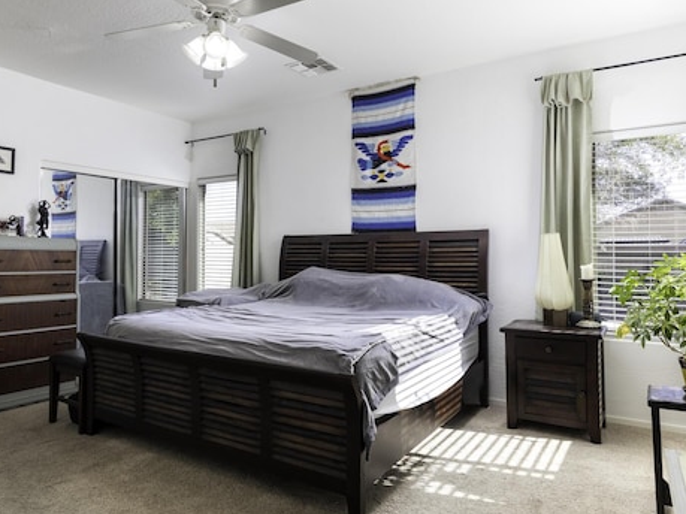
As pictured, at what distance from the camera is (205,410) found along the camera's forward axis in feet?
9.09

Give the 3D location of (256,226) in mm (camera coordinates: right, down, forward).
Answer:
(-920, -324, 5503)

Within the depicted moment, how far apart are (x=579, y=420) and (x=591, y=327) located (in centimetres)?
60

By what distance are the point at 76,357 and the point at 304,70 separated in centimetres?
262

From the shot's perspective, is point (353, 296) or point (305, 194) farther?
point (305, 194)

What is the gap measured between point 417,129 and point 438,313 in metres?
1.85

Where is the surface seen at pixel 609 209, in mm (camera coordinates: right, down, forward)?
(1970, -352, 4087)

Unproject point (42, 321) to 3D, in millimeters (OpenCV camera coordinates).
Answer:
(-2423, 524, 4079)

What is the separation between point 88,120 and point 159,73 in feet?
3.57

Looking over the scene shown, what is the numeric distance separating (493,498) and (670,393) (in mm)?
1000

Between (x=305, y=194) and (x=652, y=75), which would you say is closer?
(x=652, y=75)

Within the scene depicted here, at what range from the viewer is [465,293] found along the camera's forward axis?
424cm

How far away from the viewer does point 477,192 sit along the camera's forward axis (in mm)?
4490

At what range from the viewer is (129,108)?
17.9 feet

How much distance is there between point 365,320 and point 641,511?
1664mm

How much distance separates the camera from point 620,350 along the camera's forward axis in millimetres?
3923

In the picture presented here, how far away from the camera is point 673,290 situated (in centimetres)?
290

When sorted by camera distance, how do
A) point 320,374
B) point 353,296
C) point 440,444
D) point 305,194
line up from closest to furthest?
point 320,374 < point 440,444 < point 353,296 < point 305,194

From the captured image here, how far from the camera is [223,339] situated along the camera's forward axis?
2.72 metres

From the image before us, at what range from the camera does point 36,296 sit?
404 cm

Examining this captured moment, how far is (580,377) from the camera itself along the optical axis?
3508mm

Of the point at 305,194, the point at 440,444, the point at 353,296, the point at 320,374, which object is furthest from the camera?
the point at 305,194
